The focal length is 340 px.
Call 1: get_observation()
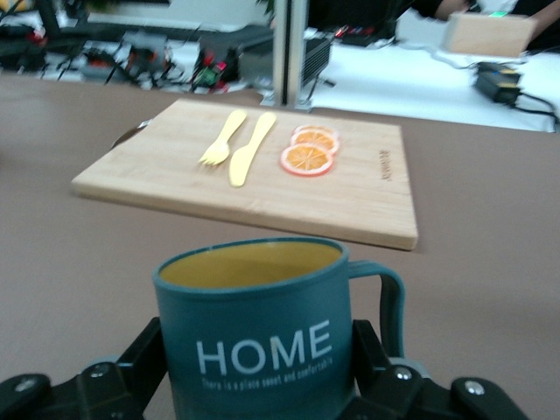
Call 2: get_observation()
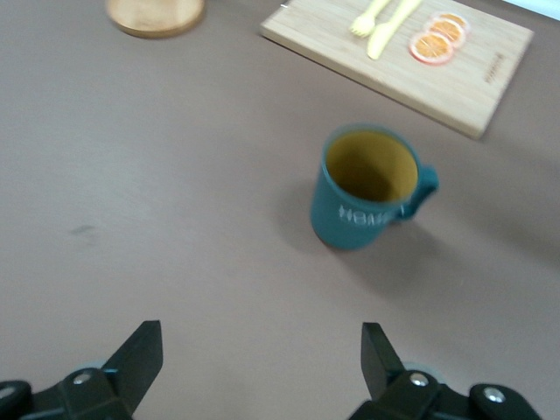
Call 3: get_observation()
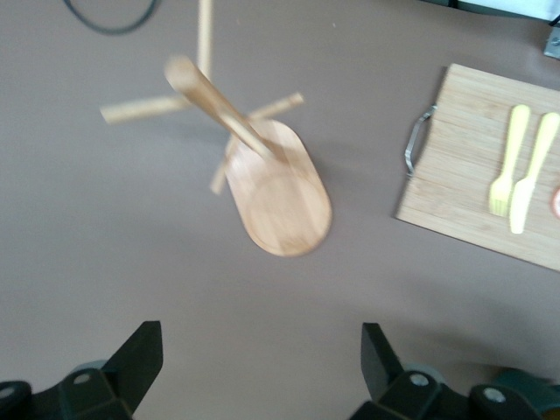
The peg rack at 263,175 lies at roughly 534 millimetres from the camera.
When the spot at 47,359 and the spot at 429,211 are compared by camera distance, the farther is the spot at 47,359.
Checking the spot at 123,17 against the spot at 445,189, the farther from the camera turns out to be the spot at 123,17.
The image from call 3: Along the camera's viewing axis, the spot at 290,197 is 529 millimetres out.
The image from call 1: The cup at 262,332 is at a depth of 104 millimetres.
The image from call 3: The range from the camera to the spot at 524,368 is 494 millimetres.
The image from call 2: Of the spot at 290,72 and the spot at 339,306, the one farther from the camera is the spot at 290,72.
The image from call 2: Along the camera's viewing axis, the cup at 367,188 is 346 millimetres out.
